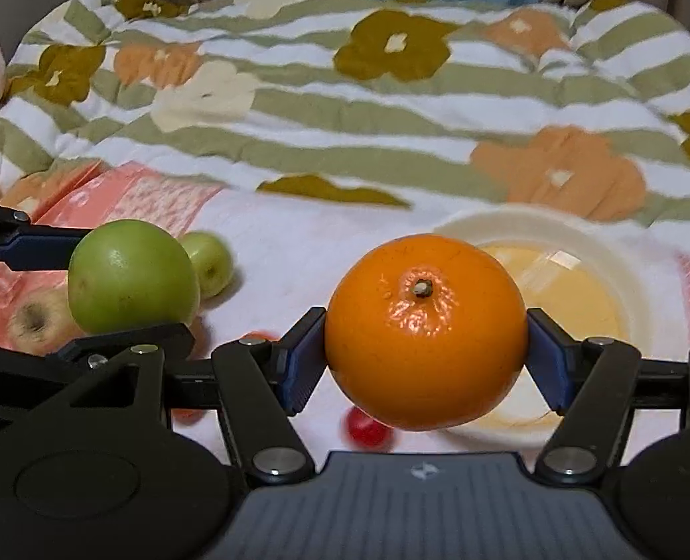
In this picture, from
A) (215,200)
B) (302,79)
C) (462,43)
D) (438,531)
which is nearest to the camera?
(438,531)

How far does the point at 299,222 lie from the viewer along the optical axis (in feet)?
1.492

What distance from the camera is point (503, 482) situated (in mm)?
56

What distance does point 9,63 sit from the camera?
1080mm

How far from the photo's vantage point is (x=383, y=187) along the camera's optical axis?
2.444 feet

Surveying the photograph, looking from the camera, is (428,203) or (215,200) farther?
(428,203)

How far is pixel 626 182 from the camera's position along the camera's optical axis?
663 mm

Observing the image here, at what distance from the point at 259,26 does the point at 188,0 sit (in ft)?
1.675

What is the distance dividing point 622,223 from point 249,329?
1.818ft

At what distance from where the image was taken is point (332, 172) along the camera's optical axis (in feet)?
2.586

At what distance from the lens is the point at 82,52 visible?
104.5cm

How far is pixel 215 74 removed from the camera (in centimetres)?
101.2

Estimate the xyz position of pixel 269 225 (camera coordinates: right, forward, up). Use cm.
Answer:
(-7.1, 45.7, 4.9)

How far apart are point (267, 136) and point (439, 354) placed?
2.710ft

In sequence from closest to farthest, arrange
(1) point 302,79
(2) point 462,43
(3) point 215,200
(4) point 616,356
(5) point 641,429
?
(4) point 616,356
(5) point 641,429
(3) point 215,200
(2) point 462,43
(1) point 302,79

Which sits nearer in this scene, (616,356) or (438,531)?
(438,531)

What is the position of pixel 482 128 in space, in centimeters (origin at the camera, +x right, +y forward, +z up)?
(23.4, 80.1, 25.9)

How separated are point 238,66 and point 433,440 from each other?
95.7 centimetres

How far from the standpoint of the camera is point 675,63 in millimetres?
809

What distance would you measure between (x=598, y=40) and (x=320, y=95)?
2.208 ft

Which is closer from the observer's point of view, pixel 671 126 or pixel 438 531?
pixel 438 531

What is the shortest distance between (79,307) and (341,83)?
0.872 metres

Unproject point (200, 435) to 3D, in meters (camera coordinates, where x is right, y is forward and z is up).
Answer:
(-0.102, 0.323, -0.110)
